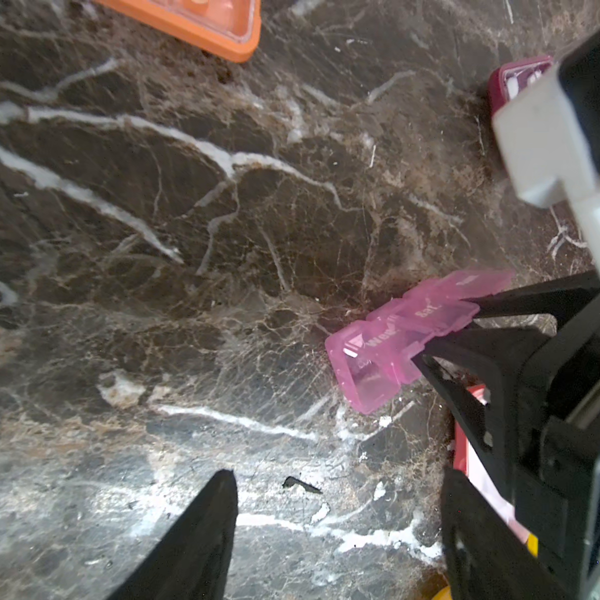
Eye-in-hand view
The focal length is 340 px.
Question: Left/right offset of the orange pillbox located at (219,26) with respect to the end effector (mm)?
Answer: left: 47 millimeters

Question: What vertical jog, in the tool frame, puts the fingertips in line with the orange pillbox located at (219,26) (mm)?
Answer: up: 119 millimeters

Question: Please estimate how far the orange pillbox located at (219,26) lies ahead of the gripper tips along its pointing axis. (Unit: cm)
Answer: 10.5 centimeters

